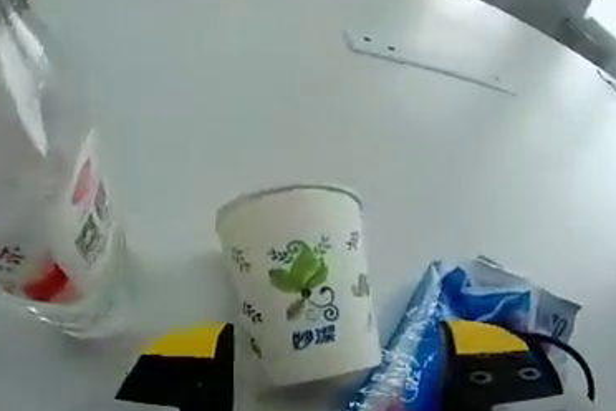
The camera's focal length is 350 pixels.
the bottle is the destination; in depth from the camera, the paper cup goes closer
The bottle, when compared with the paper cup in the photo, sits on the left.
